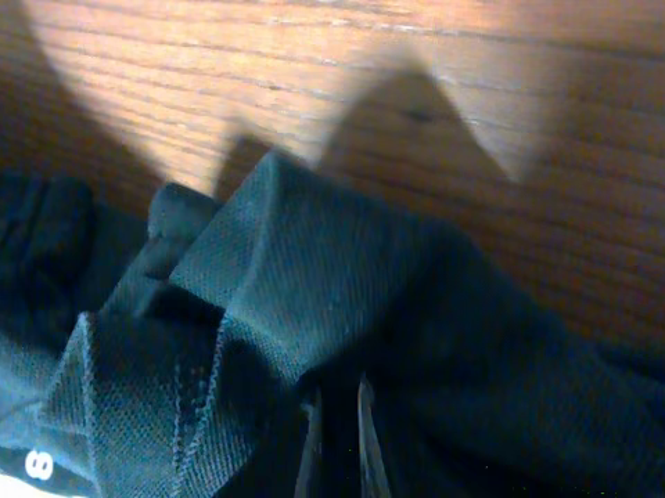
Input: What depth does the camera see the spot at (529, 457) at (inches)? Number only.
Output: 2.9
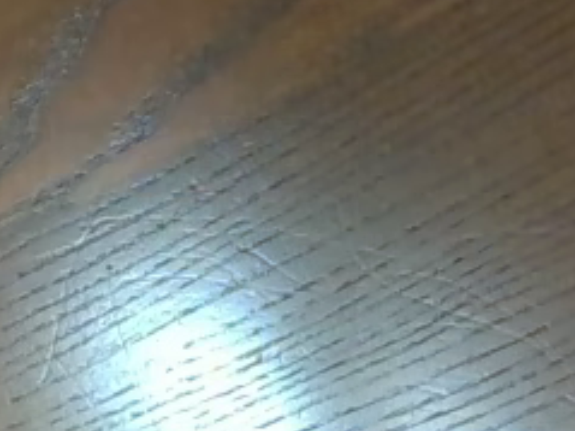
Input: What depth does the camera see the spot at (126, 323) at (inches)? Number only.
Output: 7.3
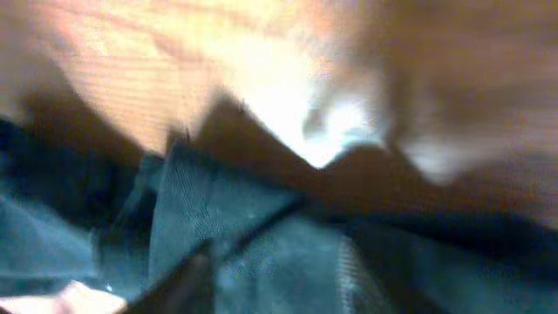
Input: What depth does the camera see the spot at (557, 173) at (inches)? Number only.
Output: 3.6
